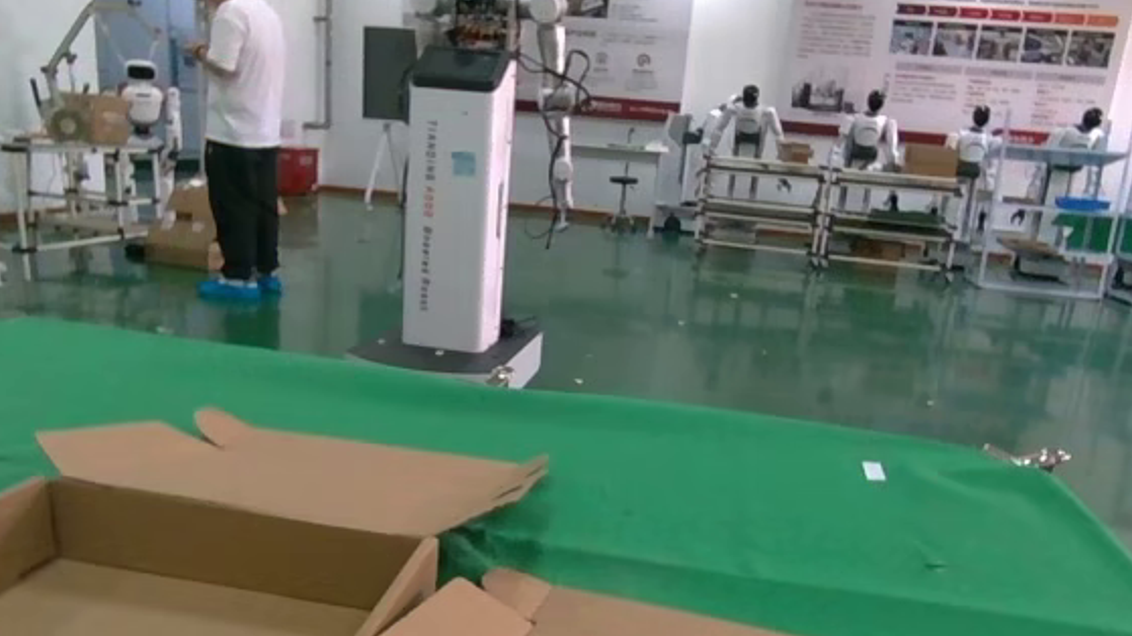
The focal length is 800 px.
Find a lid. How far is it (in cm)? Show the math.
Location: (385, 489)
Edge pixels: (39, 433), (508, 502)
Size in pixels = sqrt((508 - 39)^2 + (502 - 433)^2) = 474 px
Actual size: about 31.1 cm
Depth = focal length * actual size / size in pixels = 800 * 31.1 / 474 = 52.5 cm
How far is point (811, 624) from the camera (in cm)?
48.2
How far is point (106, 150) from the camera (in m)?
4.656
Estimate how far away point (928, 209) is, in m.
5.794
